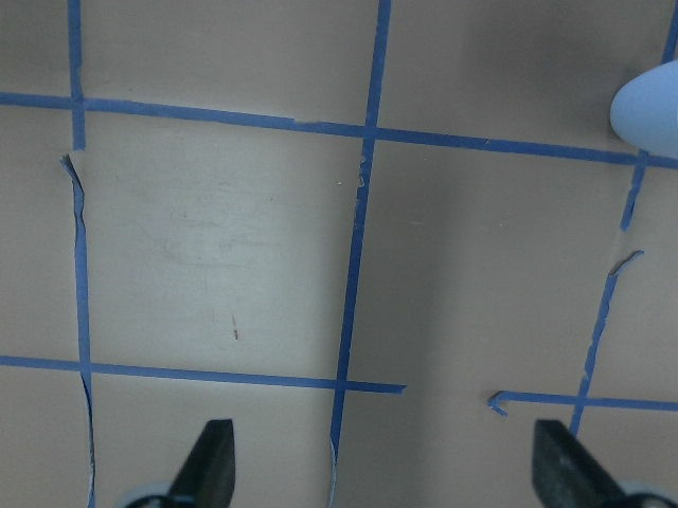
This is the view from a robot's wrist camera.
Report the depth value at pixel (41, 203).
42.1 cm
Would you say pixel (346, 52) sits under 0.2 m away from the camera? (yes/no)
No
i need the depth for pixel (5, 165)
41.2 cm
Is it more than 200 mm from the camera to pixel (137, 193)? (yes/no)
Yes
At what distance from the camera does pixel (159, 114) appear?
40.7 cm
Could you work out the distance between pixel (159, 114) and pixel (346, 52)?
16.3 cm
